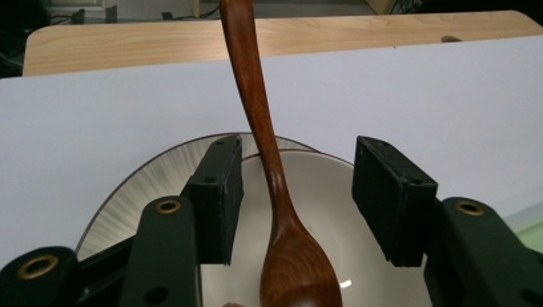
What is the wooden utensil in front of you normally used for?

It is normally used for stirring, serving or eating food.

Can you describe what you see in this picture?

My black gripper is over a white surface, with a brown wooden spoon between its fingers and a pale bowl and a plate with a striped rim below.

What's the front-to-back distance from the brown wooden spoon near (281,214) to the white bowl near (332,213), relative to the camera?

2.9 centimetres

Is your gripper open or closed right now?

My gripper is open.

